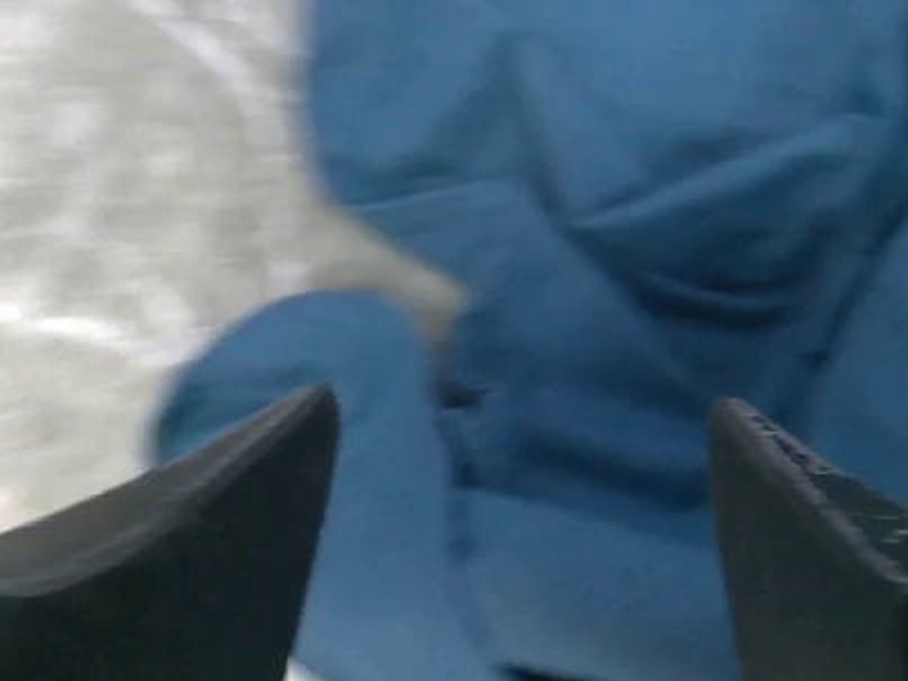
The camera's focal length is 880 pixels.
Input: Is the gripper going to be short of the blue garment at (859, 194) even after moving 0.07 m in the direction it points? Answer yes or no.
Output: yes
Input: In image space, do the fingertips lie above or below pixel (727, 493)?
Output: above
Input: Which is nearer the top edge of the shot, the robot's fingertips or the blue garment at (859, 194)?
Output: the blue garment at (859, 194)
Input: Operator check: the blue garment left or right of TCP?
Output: right
